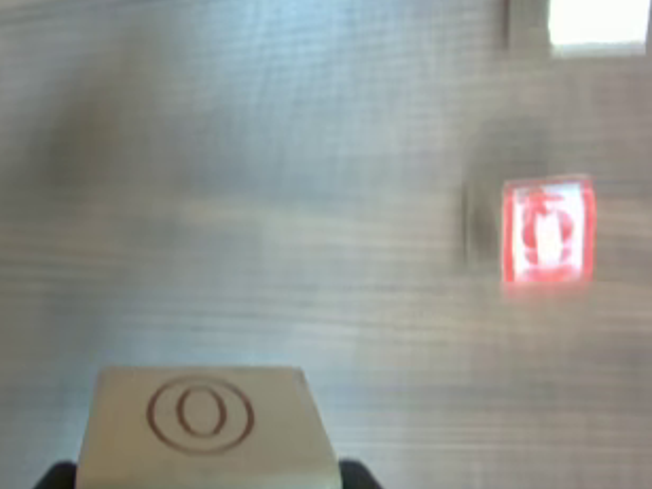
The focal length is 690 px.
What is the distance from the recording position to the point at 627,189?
0.276 metres

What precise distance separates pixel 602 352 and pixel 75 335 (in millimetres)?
204

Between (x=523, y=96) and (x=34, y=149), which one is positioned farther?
(x=523, y=96)

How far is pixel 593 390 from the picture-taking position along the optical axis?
29.5cm

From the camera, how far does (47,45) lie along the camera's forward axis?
0.219 metres

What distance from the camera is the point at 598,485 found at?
0.307 metres

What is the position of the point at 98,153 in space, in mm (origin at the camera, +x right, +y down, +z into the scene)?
(-79, -32, 231)

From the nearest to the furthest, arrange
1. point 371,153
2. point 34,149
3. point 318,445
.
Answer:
point 318,445 → point 34,149 → point 371,153

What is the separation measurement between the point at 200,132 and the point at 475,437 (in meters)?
0.164

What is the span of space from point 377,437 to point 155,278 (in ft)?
0.360

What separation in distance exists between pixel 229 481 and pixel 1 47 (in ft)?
0.632

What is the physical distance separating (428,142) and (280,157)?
5.3 centimetres

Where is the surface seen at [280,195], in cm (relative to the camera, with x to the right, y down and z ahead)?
(-1.7, -1.7, 24.8)

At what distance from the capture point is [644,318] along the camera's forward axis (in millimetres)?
291

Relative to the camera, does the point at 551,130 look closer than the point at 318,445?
No

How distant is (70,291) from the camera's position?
0.240m

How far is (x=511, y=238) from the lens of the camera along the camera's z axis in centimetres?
23.8

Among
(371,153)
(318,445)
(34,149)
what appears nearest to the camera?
(318,445)

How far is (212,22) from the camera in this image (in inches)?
9.02

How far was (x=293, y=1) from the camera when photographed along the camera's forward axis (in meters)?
0.233

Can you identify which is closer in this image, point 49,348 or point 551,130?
point 49,348

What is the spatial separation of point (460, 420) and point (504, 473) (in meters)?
0.032

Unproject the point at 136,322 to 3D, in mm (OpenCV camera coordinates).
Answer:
(-71, 29, 248)
